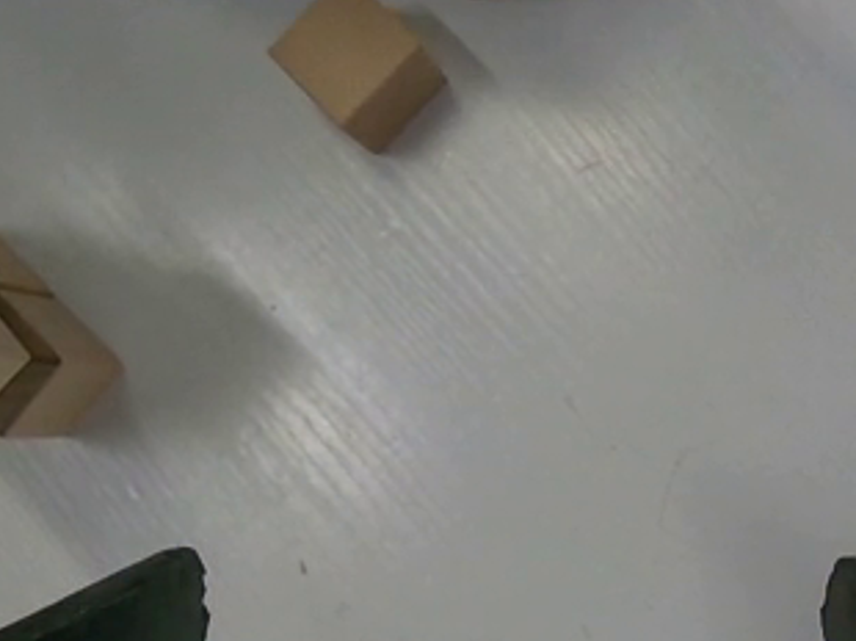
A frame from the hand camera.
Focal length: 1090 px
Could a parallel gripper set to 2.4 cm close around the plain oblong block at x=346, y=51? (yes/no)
No.
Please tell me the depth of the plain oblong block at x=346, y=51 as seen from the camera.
27.6 cm.
